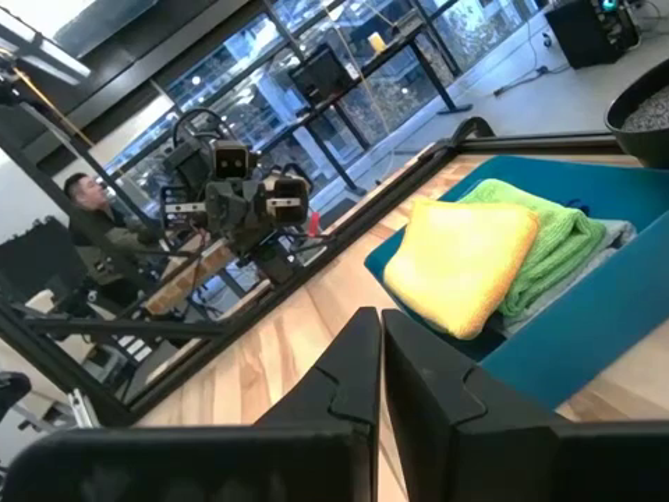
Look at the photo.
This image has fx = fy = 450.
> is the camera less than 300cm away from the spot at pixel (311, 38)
no
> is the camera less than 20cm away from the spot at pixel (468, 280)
no
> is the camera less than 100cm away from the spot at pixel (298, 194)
yes
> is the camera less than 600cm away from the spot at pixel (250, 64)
yes
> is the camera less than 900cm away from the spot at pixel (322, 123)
yes
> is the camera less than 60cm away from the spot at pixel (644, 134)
yes
